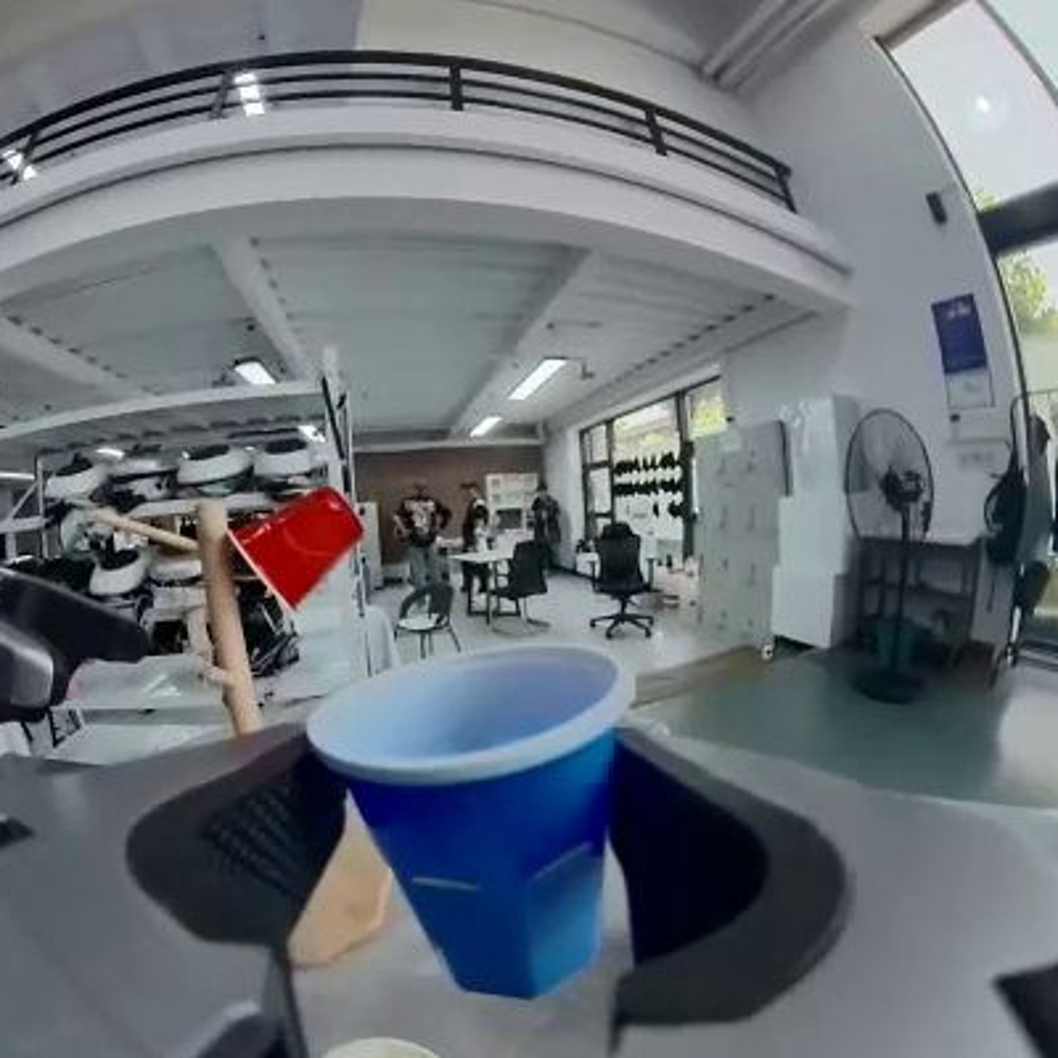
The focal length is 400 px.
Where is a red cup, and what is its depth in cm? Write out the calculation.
Pixel: (313, 530)
Opposite edges: (257, 575), (338, 494)
Size in the image = √((338 - 257)² + (575 - 494)²) = 115 px
Actual size ≈ 7.8 cm
Distance = focal length × actual size / size in the image = 400 × 7.8 / 115 = 27.1 cm
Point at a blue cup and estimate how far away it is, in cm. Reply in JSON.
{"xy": [472, 765], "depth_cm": 5.0}
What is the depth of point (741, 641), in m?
2.893
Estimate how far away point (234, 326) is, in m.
2.598
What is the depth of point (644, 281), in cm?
253.3
